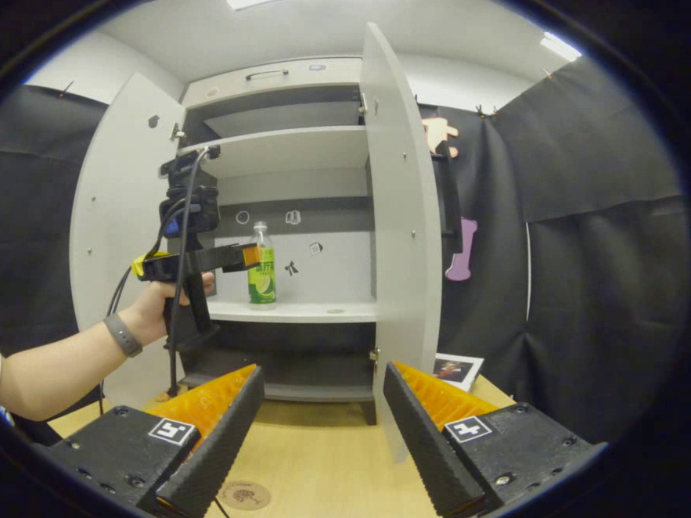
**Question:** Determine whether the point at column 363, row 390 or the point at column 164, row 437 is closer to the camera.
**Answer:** the point at column 164, row 437

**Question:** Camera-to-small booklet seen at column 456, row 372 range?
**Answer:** 50.7cm or so.

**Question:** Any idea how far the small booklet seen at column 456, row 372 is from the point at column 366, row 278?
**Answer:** ~37.4cm

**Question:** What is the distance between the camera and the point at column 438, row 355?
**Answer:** Maybe 63.4cm.

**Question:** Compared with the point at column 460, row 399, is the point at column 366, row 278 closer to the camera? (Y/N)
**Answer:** N.

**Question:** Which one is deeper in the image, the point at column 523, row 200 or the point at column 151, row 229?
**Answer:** I'd go with the point at column 523, row 200.

